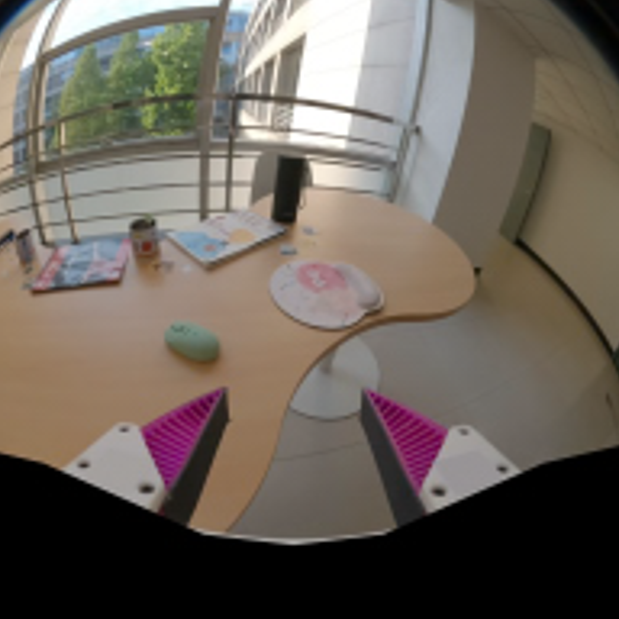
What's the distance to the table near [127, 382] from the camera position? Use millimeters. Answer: The depth is 364 millimeters.
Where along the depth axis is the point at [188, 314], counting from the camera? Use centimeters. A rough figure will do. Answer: Estimated at 50 centimeters.
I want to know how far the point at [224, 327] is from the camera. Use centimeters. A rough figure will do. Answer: Around 49 centimeters.
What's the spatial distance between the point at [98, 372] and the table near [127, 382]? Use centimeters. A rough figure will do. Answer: I'd say 6 centimeters.
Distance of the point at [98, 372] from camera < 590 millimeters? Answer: yes
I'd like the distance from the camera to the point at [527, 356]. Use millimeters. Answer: The camera is 1737 millimeters from the point at [527, 356].
